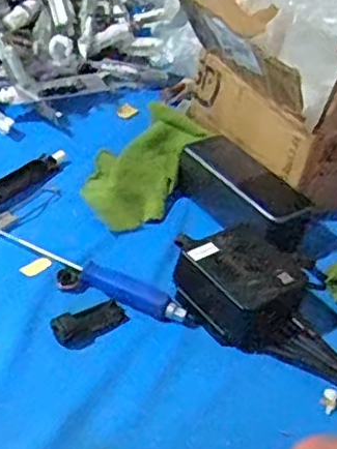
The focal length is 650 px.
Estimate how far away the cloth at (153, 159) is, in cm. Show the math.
Edges: (178, 109), (109, 228)
Physical span ≈ 13.5 cm
Apparent span = sqrt((178 - 109)^2 + (228 - 109)^2) = 138 px
Distance from the camera = focal length * physical span / apparent span = 650 * 13.5 / 138 = 63.6 cm
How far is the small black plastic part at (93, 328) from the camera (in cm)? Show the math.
Edges: (55, 339), (121, 306)
Physical span ≈ 5.5 cm
Apparent span = sqrt((121 - 55)^2 + (339 - 306)^2) = 74 px
Distance from the camera = focal length * physical span / apparent span = 650 * 5.5 / 74 = 48.3 cm
